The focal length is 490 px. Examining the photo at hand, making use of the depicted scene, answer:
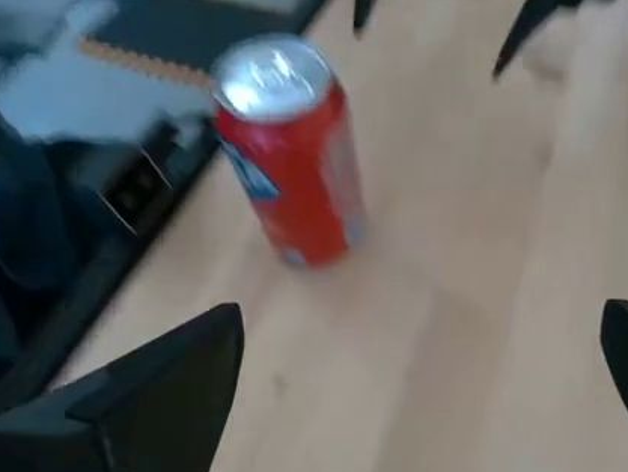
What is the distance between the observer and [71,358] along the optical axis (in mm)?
301

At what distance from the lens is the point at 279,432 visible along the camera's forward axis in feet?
0.83

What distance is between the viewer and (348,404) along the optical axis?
0.25 m

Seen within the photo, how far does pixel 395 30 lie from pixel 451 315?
272mm

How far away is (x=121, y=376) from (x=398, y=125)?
12.43 inches

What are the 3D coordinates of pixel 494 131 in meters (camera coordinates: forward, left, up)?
(0.340, -0.131, 0.076)

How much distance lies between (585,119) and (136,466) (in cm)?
36.2

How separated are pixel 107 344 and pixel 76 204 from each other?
0.09 metres

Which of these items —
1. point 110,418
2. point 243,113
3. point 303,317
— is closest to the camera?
point 110,418

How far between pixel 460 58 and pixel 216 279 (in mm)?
262

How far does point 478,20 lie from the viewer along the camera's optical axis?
1.358 ft

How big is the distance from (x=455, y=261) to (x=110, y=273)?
0.22 meters

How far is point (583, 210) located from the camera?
0.29 meters

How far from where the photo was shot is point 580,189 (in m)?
0.30

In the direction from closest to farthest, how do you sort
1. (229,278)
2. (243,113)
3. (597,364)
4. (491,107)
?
(243,113), (597,364), (229,278), (491,107)

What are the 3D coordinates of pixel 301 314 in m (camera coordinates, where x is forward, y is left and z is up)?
(0.288, 0.006, -0.046)

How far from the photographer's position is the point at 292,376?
0.27 meters

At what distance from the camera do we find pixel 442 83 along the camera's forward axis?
377 millimetres

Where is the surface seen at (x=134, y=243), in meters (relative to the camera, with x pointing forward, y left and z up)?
(0.330, 0.114, -0.005)

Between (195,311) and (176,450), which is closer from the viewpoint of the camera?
(176,450)

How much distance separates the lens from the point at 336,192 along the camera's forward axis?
9.96 inches

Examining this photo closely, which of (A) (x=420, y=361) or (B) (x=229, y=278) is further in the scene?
(B) (x=229, y=278)

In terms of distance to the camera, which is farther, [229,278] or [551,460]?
[229,278]
